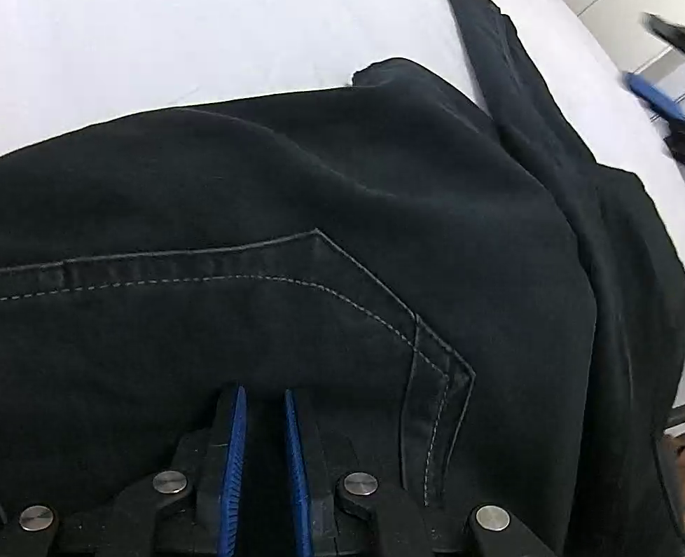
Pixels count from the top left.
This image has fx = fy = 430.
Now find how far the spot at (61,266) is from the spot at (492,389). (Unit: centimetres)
14.6 cm.
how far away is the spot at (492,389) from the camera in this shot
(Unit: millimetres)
150 mm.
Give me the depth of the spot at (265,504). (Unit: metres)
0.106 m.
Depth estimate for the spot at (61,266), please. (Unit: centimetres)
9.7 cm.
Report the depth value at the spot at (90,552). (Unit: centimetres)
5.4 cm.
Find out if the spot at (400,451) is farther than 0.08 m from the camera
Yes.
